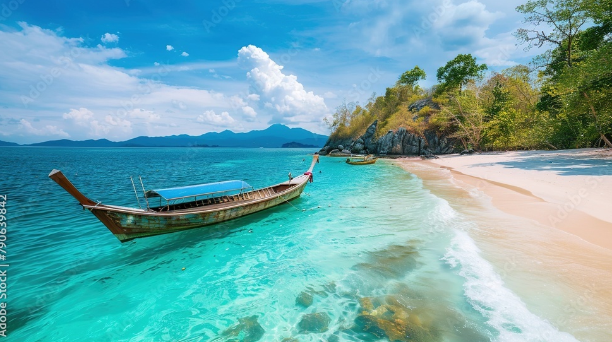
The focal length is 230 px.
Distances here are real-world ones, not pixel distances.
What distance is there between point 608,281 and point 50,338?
565 inches

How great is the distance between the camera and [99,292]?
25.0 feet

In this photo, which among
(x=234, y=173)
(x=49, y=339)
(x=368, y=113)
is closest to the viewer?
(x=49, y=339)

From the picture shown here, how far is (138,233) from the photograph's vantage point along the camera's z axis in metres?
10.3

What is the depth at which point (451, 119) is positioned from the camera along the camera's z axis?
4708 cm

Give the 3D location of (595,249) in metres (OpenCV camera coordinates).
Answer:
(9.31, 2.52, 7.65)

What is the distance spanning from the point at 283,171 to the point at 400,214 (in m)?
30.4

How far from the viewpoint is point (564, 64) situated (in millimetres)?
26438

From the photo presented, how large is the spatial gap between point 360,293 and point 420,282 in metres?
1.95

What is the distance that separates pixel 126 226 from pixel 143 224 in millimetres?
599

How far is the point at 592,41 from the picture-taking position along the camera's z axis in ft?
73.6

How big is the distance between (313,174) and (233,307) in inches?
1225

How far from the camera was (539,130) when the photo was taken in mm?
31625

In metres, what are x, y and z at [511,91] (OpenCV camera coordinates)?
(35.44, -13.79, 40.71)

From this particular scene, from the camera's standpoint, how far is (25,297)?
288 inches

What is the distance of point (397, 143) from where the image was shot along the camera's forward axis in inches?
2240

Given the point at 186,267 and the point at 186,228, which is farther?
the point at 186,228

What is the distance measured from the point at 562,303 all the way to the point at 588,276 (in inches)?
69.5

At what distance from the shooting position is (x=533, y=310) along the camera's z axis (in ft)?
18.5

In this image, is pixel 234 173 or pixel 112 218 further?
pixel 234 173

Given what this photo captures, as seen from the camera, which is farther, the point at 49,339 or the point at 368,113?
the point at 368,113

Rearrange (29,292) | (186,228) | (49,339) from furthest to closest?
(186,228)
(29,292)
(49,339)

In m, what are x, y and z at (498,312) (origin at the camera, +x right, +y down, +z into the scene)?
(4.64, 3.40, 5.73)
